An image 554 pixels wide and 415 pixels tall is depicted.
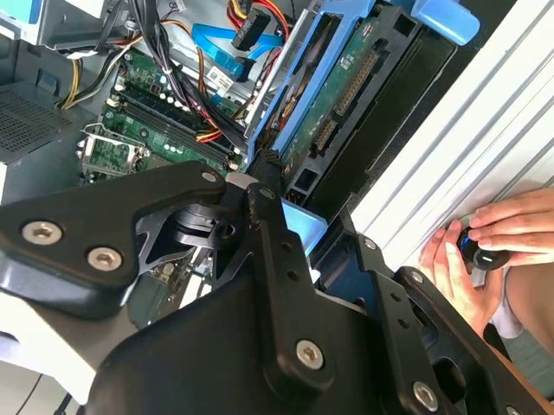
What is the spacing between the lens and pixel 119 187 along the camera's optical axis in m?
0.086

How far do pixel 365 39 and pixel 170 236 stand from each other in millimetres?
91

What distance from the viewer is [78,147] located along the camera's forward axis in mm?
390

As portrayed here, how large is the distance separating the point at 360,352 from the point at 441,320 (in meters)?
0.038

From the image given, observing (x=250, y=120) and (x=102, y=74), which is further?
(x=102, y=74)

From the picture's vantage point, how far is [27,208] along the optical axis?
6.7 cm

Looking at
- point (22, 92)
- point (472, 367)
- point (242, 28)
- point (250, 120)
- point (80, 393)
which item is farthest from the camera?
point (22, 92)

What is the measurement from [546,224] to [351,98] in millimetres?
391

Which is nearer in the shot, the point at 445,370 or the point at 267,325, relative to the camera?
the point at 267,325

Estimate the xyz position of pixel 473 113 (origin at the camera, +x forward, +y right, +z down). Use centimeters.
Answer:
(39.5, 23.0, -10.7)

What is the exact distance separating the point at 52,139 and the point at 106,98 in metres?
0.091

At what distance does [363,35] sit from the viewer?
0.387 feet

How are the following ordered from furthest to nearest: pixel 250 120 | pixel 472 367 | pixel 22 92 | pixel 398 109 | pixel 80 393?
pixel 22 92 → pixel 250 120 → pixel 398 109 → pixel 472 367 → pixel 80 393

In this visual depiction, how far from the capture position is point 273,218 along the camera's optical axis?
0.104 meters

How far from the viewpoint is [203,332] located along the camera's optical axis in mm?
65

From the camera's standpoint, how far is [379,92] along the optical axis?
4.52 inches

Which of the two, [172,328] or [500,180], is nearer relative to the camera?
[172,328]

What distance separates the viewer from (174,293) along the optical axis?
45.0 cm

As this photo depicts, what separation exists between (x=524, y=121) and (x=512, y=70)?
2.52 inches

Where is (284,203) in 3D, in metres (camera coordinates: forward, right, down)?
(0.124, 0.003, -0.001)

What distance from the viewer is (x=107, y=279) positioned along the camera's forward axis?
6.2 cm

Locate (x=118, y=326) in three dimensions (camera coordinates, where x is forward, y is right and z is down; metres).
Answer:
(0.065, -0.030, 0.023)

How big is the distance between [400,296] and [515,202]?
1.339ft
